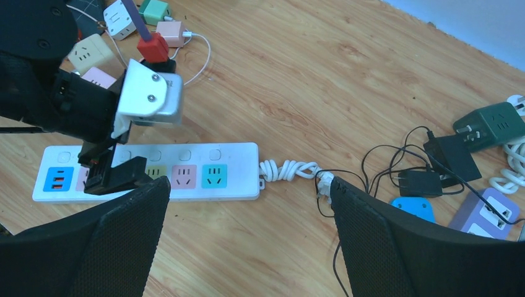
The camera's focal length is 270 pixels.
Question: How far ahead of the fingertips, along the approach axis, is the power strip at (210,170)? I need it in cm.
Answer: Still 13.2 cm.

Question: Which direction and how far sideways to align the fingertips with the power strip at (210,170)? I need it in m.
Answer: Looks like 0.063 m left.

